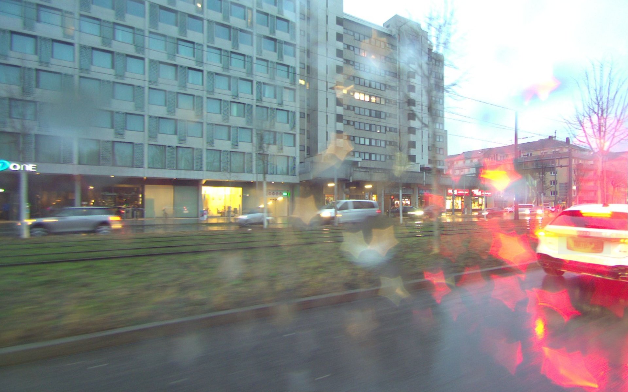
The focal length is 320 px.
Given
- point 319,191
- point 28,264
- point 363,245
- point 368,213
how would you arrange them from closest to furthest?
1. point 28,264
2. point 363,245
3. point 368,213
4. point 319,191

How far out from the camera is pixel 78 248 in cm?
874

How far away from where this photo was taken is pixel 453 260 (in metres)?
7.21

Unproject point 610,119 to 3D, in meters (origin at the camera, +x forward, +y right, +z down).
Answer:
(13.18, 12.02, -3.12)

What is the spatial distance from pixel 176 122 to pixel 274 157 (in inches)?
500

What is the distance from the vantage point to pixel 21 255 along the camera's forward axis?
7.48 m

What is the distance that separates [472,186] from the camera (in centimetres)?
5968

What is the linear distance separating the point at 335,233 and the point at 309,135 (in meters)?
44.5

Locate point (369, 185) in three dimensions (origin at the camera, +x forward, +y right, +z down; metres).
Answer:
(55.56, 9.17, -2.20)

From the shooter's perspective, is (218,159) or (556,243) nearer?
(556,243)

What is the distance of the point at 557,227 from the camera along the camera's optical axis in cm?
555

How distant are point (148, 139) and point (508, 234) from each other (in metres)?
32.8

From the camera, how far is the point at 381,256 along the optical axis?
7698 millimetres

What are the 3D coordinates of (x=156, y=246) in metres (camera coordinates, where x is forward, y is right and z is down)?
(9.21, -4.57, 1.31)

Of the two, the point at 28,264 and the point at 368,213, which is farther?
the point at 368,213

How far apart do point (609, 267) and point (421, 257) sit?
3.27 m

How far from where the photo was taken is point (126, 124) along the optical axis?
32265mm

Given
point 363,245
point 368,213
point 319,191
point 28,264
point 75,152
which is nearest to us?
point 28,264

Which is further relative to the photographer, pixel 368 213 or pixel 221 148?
pixel 221 148

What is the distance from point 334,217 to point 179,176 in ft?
74.2

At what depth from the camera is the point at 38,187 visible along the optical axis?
99.2ft

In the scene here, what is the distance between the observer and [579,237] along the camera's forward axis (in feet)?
17.4

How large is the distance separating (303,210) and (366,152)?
890 inches
